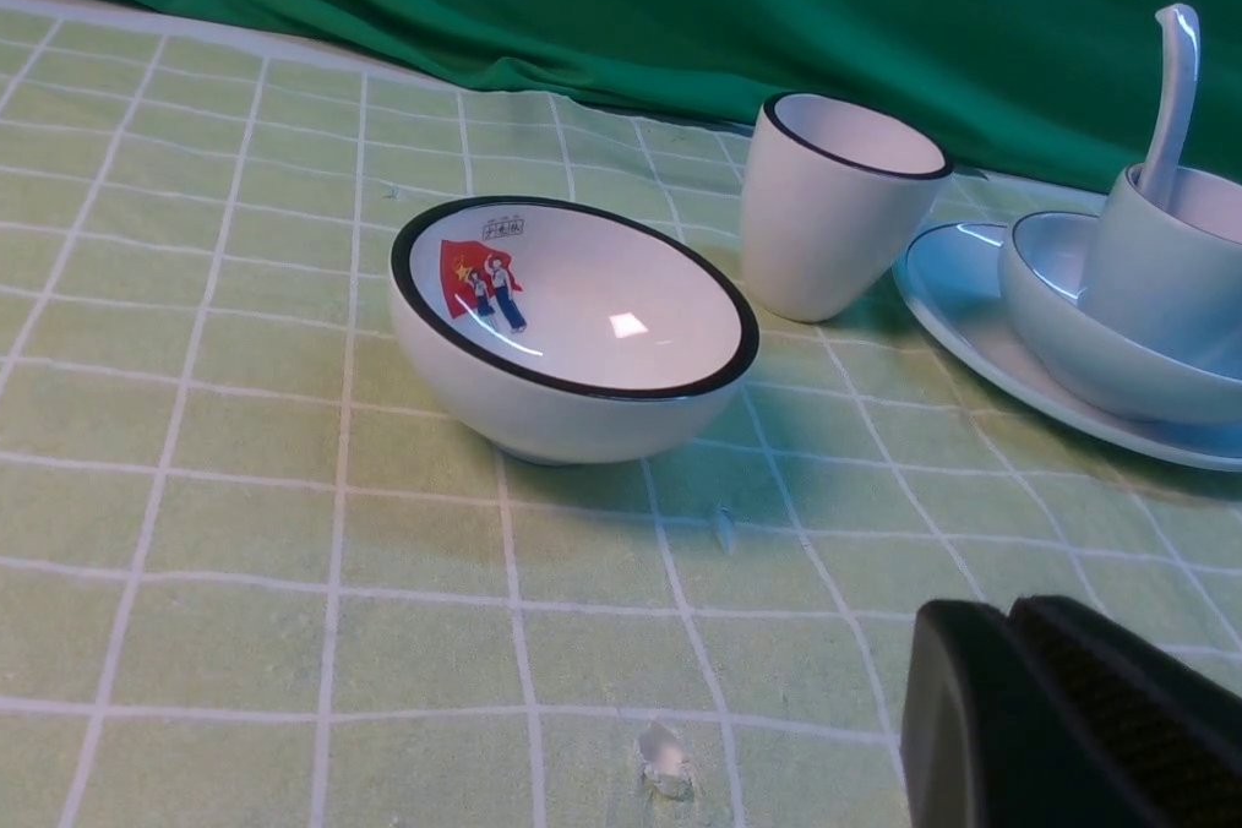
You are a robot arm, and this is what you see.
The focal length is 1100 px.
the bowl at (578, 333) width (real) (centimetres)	11.1
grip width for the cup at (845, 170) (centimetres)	6.8
